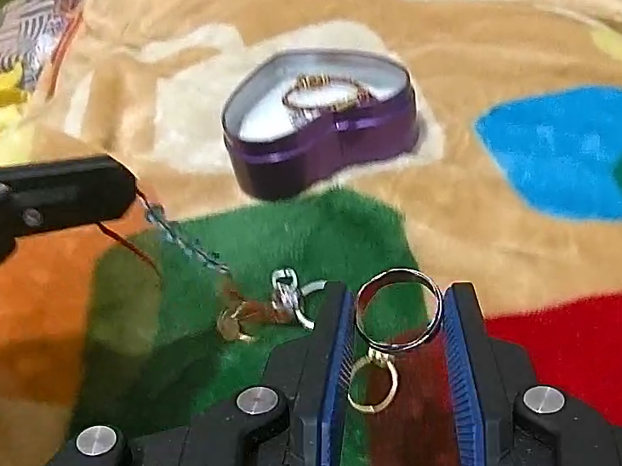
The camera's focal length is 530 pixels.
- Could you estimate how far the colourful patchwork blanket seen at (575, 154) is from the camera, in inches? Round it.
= 10
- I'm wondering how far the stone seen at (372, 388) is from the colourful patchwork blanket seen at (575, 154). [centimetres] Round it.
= 15
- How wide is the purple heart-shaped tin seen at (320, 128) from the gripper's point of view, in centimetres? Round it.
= 10
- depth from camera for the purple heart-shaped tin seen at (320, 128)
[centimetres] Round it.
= 25
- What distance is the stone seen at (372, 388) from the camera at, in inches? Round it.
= 7
